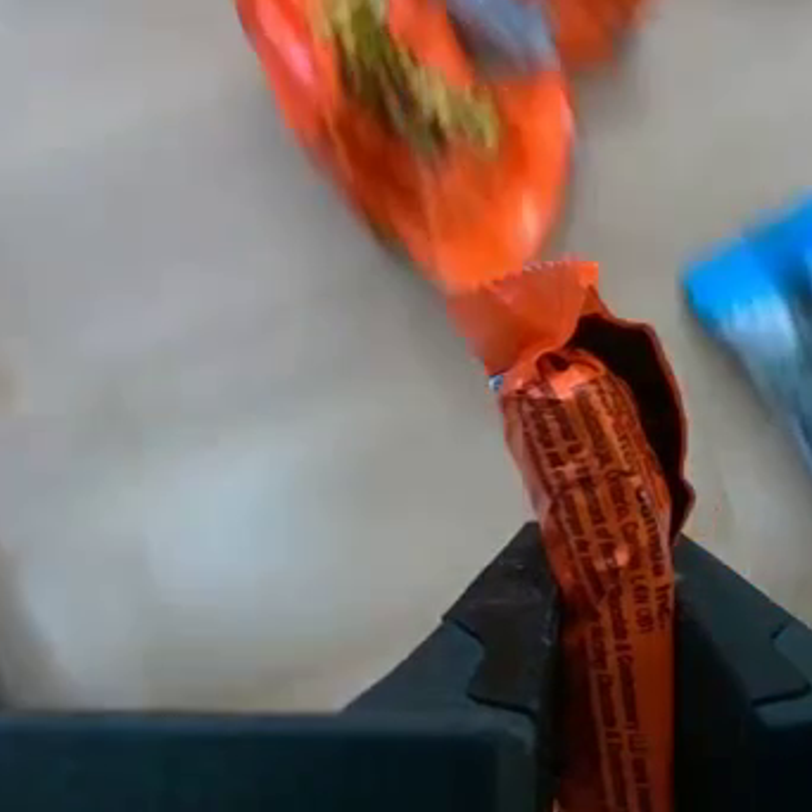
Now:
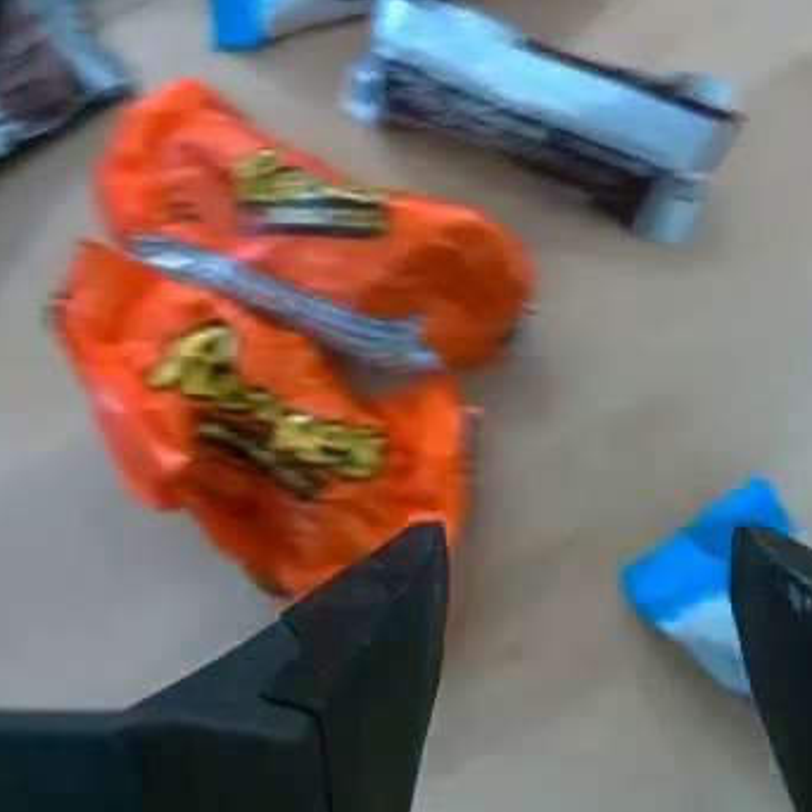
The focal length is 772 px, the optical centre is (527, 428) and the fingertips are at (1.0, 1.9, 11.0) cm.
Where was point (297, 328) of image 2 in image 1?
[441, 3]
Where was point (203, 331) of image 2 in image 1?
out of view
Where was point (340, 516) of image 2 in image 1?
[458, 177]
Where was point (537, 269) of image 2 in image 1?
out of view
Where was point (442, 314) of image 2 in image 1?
[570, 16]
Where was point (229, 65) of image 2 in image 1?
out of view
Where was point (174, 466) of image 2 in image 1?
[325, 103]
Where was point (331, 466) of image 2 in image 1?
[457, 132]
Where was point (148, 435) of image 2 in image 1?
[308, 71]
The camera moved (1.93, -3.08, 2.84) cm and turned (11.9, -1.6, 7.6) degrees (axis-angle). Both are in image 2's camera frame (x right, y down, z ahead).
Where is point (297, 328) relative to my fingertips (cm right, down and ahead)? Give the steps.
Match in image 1: (441, 3)
Lens distortion: small
With the camera's turn undone = (441, 3) rotated by (-11.9, 1.6, -7.6) degrees = (428, 206)
Shift in x = 428 - 297 = 131 px
Pixels from centre = 428 - 527 = -99 px
Depth = (focal length * move right - pixels from centre * move ahead) / shift = (772 * 1.93 - (-99) * 2.84) / 131 = (1489.96 - (-281.16)) / 131 = 1771.12 / 131 = 13.5 cm
Right of the camera = (x - centre x) * depth / focal length = (297 - 527) * 13.5 / 772 = -4.0 cm
Down from the camera = (y - centre y) * depth / focal length = (328 - 428) * 13.5 / 772 = -1.7 cm
Offset = (right, down, depth) - fingertips = (-4.0, -1.7, 13.5) - (1.0, 1.9, 11.0) = (-5.0, -3.6, 2.5) cm
Between the fingers? no
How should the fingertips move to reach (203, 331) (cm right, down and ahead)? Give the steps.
Match in image 1: out of view, so can't triangulate
Depth by eye ~ 13.4 cm
Right of the camera = (x - centre x) * depth / focal length = (203 - 527) * 13.4 / 772 = -5.6 cm
Down from the camera = (y - centre y) * depth / focal length = (331 - 428) * 13.4 / 772 = -1.7 cm
Offset = (right, down, depth) - fingertips = (-5.6, -1.7, 13.4) - (1.0, 1.9, 11.0) = (-6.6, -3.6, 2.4) cm
Between the fingers? no
